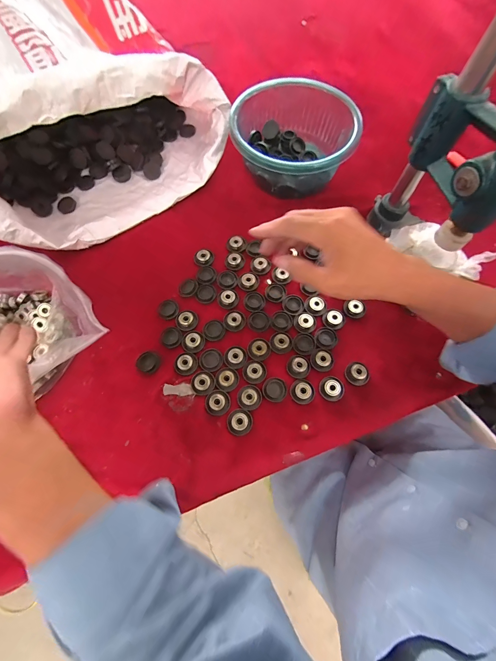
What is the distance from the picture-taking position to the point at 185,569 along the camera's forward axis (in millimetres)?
234

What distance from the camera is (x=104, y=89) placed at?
0.377 meters

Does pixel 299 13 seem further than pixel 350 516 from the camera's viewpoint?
Yes

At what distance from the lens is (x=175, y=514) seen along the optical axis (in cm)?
26.9

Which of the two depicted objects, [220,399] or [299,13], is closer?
[220,399]

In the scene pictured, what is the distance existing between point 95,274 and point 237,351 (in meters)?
0.274

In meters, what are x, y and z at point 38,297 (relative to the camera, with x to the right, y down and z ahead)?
(-0.311, -0.049, 0.411)

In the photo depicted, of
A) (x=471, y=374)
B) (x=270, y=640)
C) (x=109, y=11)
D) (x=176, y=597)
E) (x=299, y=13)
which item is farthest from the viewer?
(x=299, y=13)

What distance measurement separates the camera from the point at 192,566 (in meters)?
0.239

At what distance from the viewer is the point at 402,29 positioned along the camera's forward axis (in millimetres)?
706

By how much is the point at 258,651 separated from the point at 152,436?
0.774ft

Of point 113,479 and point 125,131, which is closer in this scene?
point 113,479

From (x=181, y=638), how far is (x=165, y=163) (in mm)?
656

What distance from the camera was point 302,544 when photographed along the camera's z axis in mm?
449

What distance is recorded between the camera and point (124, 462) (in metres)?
0.353

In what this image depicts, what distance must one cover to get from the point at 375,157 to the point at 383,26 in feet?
1.643

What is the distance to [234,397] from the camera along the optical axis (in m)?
0.379

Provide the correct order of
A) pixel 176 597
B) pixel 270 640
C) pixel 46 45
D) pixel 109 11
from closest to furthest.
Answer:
1. pixel 270 640
2. pixel 176 597
3. pixel 46 45
4. pixel 109 11

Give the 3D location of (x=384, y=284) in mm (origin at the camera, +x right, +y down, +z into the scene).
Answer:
(122, -40, 246)

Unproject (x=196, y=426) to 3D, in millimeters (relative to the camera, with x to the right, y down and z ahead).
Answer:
(-69, 130, 371)

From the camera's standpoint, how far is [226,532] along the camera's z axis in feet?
3.062

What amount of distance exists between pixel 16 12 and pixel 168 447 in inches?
25.01

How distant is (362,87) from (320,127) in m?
0.202
